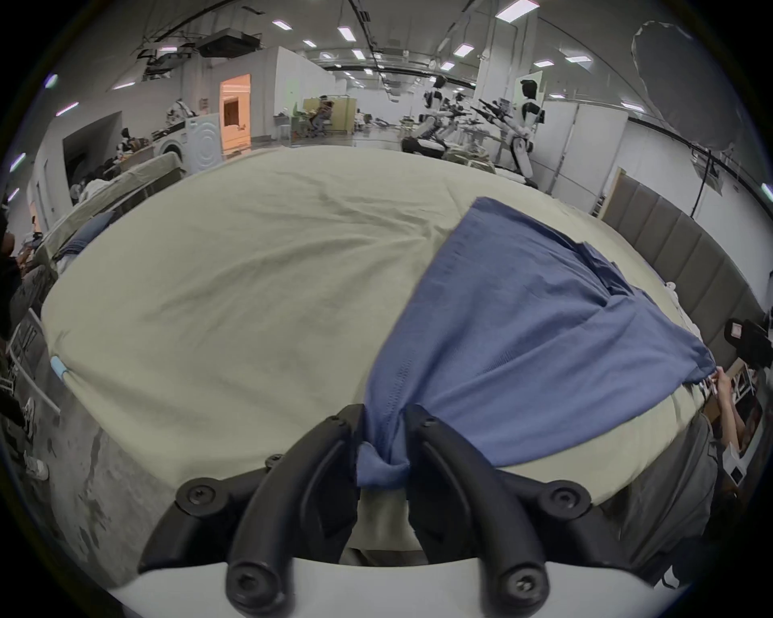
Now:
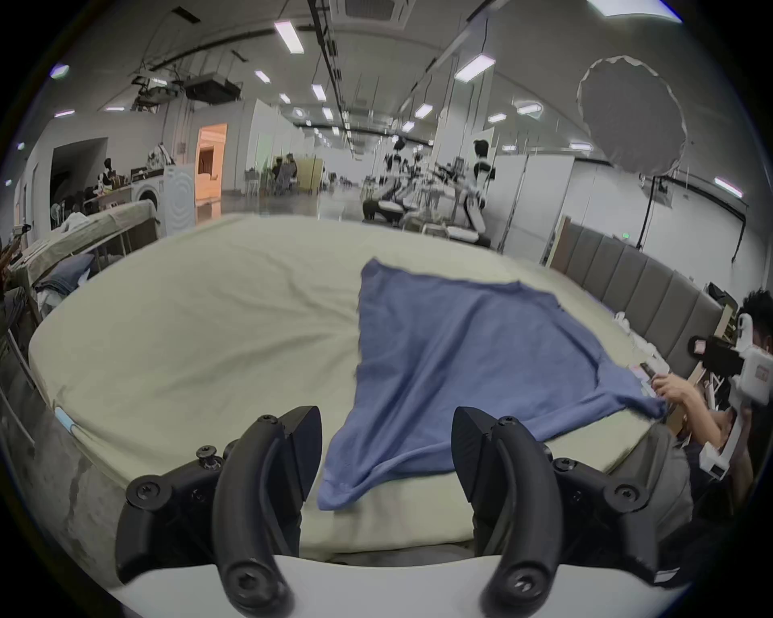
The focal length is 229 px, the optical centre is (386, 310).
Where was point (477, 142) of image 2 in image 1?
[525, 82]
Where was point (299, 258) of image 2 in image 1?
[332, 176]
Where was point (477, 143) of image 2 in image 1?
[525, 82]
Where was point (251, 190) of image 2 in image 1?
[282, 135]
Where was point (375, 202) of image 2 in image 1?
[414, 139]
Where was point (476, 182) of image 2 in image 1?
[524, 123]
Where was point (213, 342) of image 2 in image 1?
[222, 255]
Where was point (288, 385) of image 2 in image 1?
[306, 297]
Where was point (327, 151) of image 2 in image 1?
[361, 93]
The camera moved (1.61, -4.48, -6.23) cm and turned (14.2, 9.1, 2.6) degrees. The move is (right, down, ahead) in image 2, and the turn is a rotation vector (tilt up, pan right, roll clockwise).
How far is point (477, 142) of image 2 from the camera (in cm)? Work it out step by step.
Same point in image 1: (525, 82)
Lens distortion: too large to triangulate
Estimated depth ≈ 213.1 cm
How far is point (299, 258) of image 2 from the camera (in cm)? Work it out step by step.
Same point in image 1: (332, 176)
Lens distortion: too large to triangulate
Estimated depth ≈ 52.3 cm
